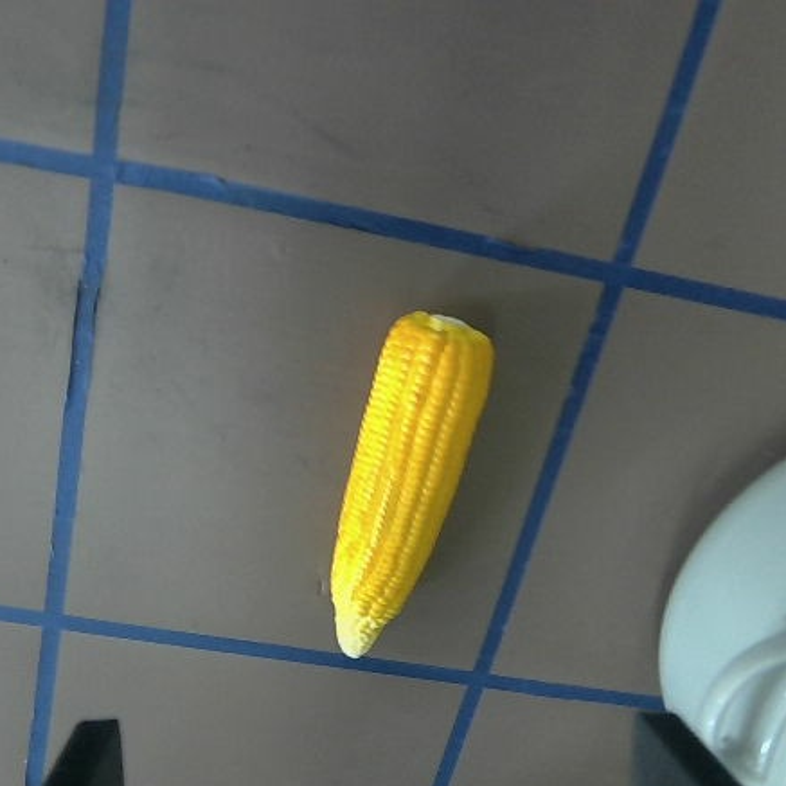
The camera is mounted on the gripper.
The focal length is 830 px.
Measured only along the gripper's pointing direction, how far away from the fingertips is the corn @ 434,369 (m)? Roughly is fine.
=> 0.21 m.
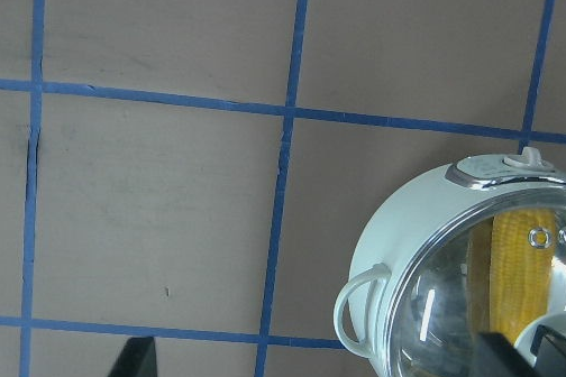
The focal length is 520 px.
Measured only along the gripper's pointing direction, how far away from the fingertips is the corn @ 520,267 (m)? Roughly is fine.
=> 0.28 m.
